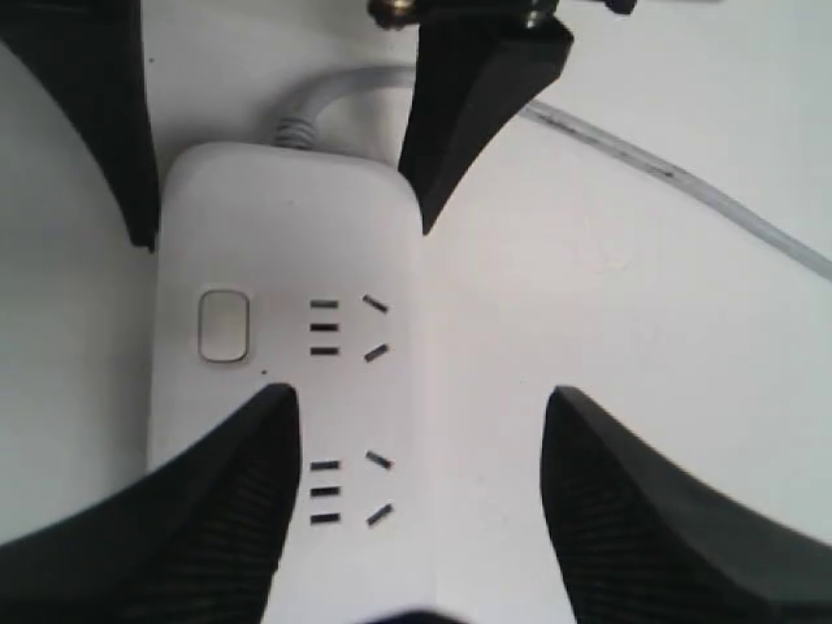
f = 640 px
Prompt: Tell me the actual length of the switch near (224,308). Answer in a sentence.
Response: My estimate is 18 mm.

